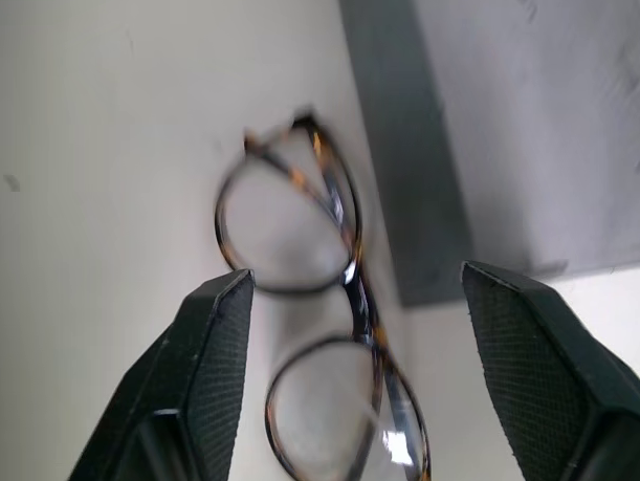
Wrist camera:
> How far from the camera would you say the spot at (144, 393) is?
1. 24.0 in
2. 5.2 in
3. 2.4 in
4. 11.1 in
3.
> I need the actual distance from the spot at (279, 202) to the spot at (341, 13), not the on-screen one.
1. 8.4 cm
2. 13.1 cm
1.
